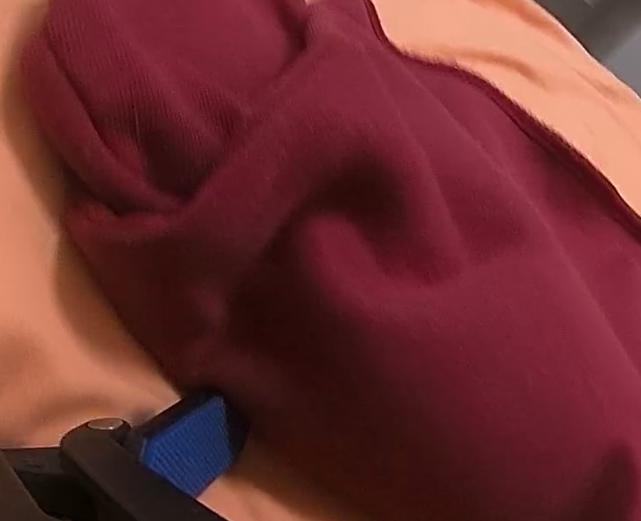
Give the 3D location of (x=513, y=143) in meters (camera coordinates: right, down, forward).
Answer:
(0.098, -0.060, 0.325)

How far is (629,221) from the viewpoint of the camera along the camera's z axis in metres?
0.35

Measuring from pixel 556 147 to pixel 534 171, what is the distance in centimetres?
2.0

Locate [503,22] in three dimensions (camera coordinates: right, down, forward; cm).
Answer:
(16.4, -22.2, 57.0)

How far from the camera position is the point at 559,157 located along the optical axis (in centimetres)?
33.5

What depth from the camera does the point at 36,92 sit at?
0.14 metres

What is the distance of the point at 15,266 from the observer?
0.438 ft

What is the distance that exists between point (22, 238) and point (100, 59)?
0.144ft

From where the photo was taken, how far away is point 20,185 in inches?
5.64

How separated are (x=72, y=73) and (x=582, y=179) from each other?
0.921 ft

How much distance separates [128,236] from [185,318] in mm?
22

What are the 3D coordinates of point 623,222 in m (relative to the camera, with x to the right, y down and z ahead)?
(0.171, -0.021, 0.347)

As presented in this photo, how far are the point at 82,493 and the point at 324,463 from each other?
70 millimetres

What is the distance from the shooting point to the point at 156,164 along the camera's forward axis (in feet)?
0.48

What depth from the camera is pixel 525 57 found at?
1.608 ft

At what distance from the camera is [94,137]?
14.1 cm

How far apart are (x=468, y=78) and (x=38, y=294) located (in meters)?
0.26

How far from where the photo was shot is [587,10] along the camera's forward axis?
2.12 meters
